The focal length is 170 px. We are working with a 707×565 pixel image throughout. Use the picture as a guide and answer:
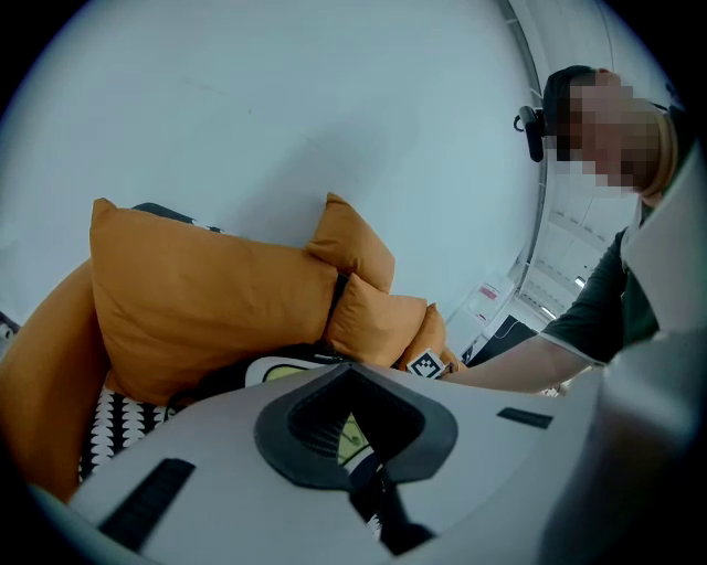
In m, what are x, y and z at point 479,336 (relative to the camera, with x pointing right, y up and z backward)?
(1.013, -0.428, -1.100)

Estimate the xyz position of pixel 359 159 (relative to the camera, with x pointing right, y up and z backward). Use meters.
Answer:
(0.019, 0.317, -0.372)

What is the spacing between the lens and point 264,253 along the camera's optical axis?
0.286 m

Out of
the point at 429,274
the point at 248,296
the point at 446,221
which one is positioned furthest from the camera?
the point at 429,274

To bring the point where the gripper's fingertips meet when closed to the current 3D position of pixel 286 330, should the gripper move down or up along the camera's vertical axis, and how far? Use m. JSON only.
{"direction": "down", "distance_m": 0.039}

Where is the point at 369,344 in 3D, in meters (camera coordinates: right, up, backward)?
(0.045, -0.164, -0.418)

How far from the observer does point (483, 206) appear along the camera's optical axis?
757mm

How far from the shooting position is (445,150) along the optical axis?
47.0 centimetres

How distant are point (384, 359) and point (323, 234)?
40.4 centimetres

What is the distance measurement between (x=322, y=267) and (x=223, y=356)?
25.0cm

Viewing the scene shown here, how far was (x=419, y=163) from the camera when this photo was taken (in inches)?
17.94

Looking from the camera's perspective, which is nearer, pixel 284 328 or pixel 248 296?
pixel 248 296

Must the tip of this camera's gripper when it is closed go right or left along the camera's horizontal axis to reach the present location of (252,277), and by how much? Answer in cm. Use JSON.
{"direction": "left", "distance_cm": 17.8}

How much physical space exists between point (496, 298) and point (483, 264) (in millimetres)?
306

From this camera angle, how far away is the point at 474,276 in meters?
1.143

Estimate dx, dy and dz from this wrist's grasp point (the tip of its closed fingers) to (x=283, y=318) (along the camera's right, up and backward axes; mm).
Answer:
(-136, -14, -184)

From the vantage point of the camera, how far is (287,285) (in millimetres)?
298

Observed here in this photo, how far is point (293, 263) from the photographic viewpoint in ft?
1.022

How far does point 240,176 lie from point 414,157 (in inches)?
19.41

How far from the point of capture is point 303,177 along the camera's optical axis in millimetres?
336

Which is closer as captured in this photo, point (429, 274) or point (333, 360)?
point (333, 360)

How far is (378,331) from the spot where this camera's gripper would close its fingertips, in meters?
0.329

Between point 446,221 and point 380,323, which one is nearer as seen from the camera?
point 380,323

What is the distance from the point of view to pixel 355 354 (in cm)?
40.1

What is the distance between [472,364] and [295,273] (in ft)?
4.592

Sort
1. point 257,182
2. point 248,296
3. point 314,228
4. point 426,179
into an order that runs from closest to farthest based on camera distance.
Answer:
1. point 248,296
2. point 257,182
3. point 314,228
4. point 426,179

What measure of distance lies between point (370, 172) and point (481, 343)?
1412 mm
